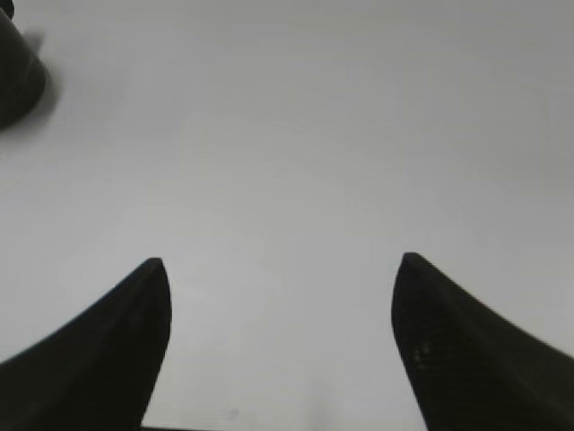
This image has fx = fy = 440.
Tell me if the spot at pixel x=47, y=76 is nearer to the camera than 20 cm.
(1) Yes
(2) No
Answer: 2
Tell me how far it is between the spot at pixel x=462, y=196 and the spot at pixel x=47, y=76.
(1) 147.6 cm
(2) 36.6 cm
(3) 296.3 cm
(4) 73.5 cm
Answer: 2
At what distance from the camera does the spot at pixel x=462, y=196 appear?
(1) 14.6 cm
(2) 34.8 cm
(3) 22.5 cm
(4) 9.4 cm
Answer: 2
